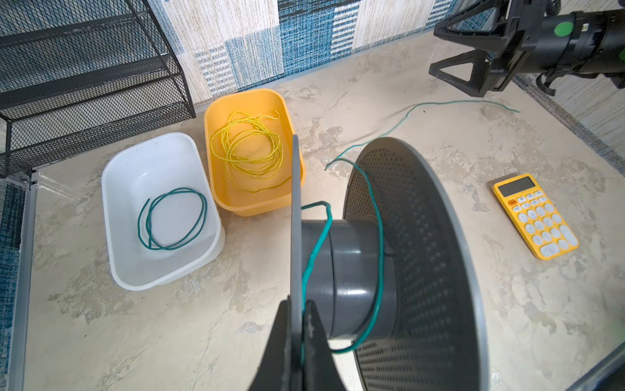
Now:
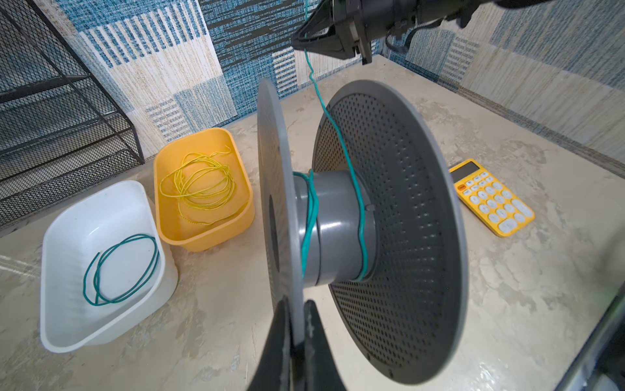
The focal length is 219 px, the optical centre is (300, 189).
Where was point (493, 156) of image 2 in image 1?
[550, 174]
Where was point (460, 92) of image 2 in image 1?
[529, 90]
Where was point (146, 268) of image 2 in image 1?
[195, 223]
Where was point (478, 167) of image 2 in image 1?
[533, 184]
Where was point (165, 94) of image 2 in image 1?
[217, 40]
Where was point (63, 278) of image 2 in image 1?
[121, 220]
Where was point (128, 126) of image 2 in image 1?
[177, 71]
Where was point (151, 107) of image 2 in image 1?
[201, 52]
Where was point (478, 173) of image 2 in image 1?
[532, 191]
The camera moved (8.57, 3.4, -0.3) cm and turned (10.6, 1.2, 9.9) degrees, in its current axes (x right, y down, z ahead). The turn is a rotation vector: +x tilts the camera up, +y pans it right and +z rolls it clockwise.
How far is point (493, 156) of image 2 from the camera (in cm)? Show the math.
In image 1: (550, 174)
Lens distortion: small
Without the rotation = (550, 174) rotated by (-10.6, -1.2, -9.9) degrees = (534, 173)
Disparity in x = 534 - 493 = 41 px
Pixels from centre = 534 - 300 = 234 px
Depth = (focal length * move right - pixels from centre * move ahead) / disparity = (219 * 8.57 - 234 * (-0.3)) / 41 = (1876.83 - (-70.2)) / 41 = 1947.03 / 41 = 47.5 cm
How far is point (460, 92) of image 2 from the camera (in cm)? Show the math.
In image 1: (529, 90)
Lens distortion: small, but non-square pixels can throw off triangulation
Estimated depth ~ 64.7 cm
